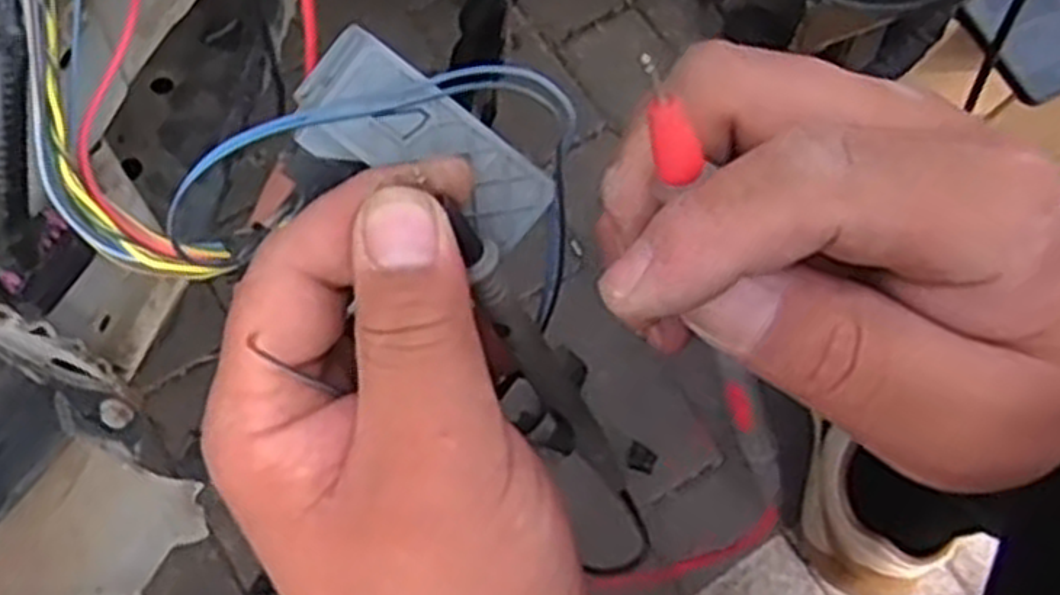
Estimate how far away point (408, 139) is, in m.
0.260
